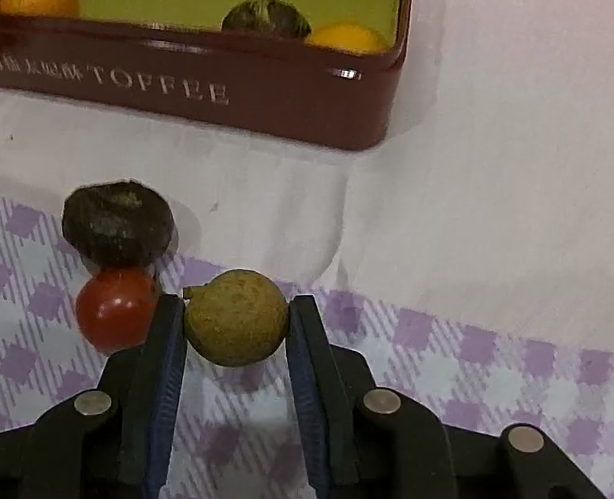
Operator: Less than 15 in from the camera: is that where the point at 223,199 is?
Robot: yes
Operator: What's the camera depth reading for the point at 564,408 in inches?
Robot: ~6.0 in
Operator: how much farther is the point at 410,363 compared to the point at 162,416
Measure in inches.
Robot: ~2.9 in
Operator: Give me the range from the camera to the point at 515,67. Measure in inches.
Robot: ~8.4 in
